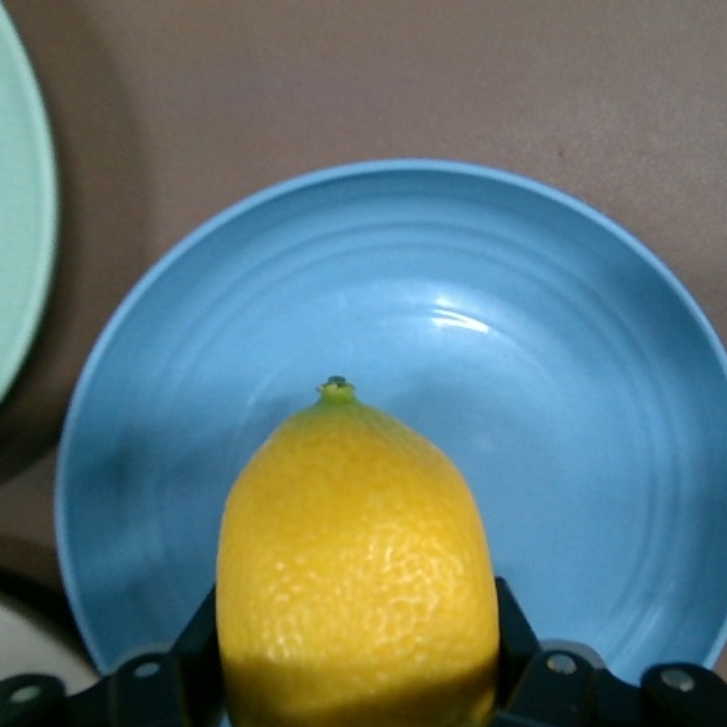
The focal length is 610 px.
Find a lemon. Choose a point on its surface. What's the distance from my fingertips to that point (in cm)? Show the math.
Where the fingertips would meet: at (364, 597), depth ≈ 16.4 cm
Lemon: at (357, 601), depth ≈ 10.2 cm
Forward = object depth − fingertip depth = 10.2 − 16.4 = -6.2 cm
Right of the fingertips ≈ 0.3 cm
Down from the fingertips ≈ -2.2 cm
Total distance = √(forward² + right² + down²) = √((-6.2)² + 0.3² + (-2.2)²) = 6.6 cm
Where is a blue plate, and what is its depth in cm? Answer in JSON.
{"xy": [488, 311], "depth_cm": 17.1}
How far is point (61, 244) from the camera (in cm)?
17.5
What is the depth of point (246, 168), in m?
0.18
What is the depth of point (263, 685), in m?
0.10
